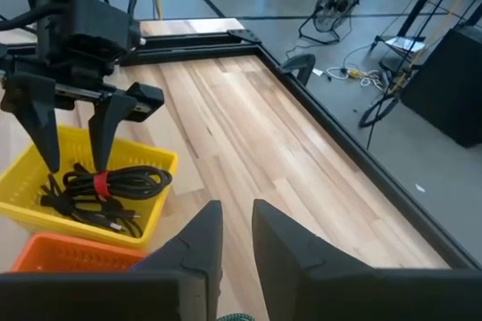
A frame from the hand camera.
Is it a move to the right to line the TCP up with the yellow basket at 9,193?
no
How far does the hand need to go straight ahead to be even with the yellow basket at 9,193 (centimeters)? Number only.
15.3
